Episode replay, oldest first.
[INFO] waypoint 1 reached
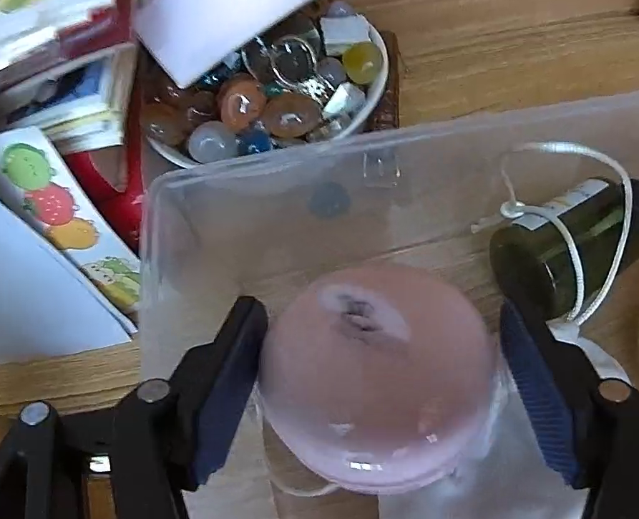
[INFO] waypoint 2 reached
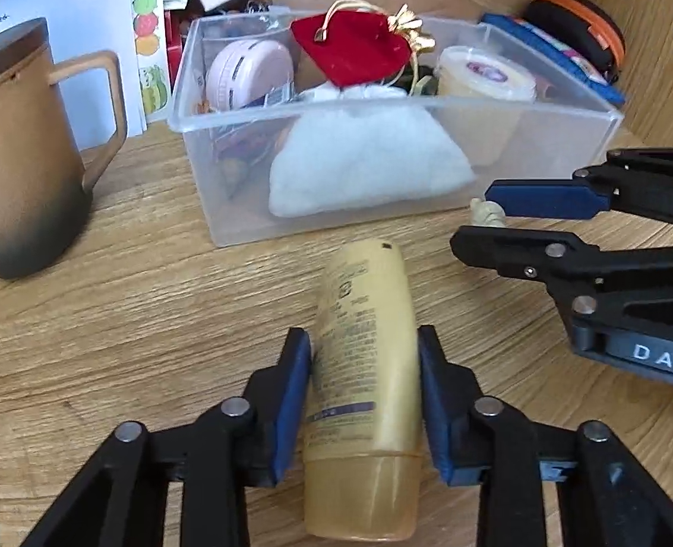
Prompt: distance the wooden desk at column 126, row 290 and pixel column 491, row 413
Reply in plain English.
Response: Around 6.2 in, point to point.

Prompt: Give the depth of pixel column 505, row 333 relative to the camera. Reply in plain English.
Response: Close to 6.1 in.

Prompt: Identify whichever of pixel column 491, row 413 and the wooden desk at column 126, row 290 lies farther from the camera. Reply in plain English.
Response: The wooden desk at column 126, row 290 is further.

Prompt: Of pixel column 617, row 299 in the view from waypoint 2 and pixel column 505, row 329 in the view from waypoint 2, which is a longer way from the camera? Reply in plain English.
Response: The more distant is pixel column 505, row 329 in the view from waypoint 2.

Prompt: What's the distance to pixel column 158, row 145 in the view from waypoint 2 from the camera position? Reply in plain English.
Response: 8.6 in.

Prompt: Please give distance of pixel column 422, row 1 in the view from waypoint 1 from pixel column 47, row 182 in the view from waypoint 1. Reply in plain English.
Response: Around 8.3 in, point to point.

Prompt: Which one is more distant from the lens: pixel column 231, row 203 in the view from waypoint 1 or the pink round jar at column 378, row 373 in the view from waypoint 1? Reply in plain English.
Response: Pixel column 231, row 203 in the view from waypoint 1 sits farther back.

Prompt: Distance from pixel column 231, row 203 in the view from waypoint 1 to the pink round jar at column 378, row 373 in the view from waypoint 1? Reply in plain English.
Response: It's about 2.8 in.

